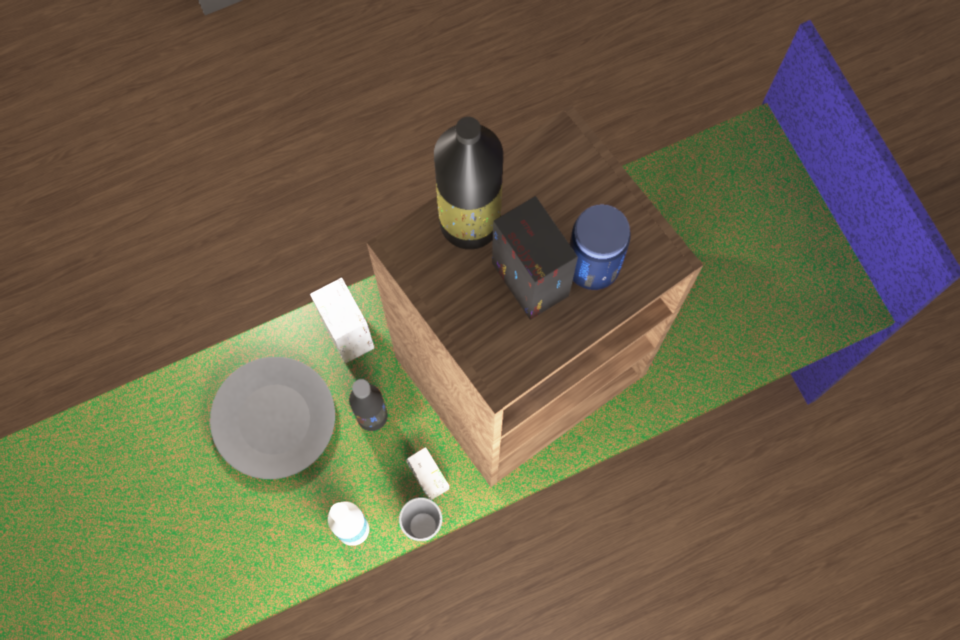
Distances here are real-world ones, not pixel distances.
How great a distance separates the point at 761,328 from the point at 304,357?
88.7 centimetres

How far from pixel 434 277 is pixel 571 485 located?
138.3cm

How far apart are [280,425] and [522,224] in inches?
36.65

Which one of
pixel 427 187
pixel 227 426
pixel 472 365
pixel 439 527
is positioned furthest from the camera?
pixel 427 187

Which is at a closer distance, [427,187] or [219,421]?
[219,421]

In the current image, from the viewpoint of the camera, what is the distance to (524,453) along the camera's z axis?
2.352 meters

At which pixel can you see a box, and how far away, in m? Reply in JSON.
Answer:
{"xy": [343, 320], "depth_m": 2.257}

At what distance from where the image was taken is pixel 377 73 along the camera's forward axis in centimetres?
336.2

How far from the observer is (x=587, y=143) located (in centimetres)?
183.7

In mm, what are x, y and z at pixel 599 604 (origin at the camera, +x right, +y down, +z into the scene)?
(283, 673, 2970)

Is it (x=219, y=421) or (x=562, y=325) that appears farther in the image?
(x=219, y=421)

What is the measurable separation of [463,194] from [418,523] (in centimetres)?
91.3

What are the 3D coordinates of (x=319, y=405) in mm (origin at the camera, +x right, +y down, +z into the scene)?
(-304, 162, 2379)

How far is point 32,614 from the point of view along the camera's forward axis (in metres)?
2.282

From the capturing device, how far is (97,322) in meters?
3.165

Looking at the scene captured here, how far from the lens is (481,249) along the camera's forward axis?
5.873ft

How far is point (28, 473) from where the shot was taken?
7.726 feet

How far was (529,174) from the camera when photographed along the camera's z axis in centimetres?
182.3
